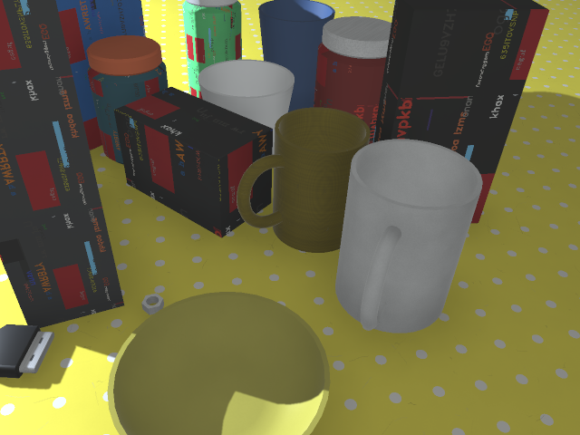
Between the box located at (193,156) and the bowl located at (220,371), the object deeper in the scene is the box.
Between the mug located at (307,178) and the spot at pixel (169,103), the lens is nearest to the mug located at (307,178).
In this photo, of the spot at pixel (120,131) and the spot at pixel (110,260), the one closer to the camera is the spot at pixel (110,260).
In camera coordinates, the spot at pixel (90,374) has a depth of 321mm.
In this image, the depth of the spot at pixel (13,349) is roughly 320mm.
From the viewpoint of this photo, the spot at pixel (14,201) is 288mm away.
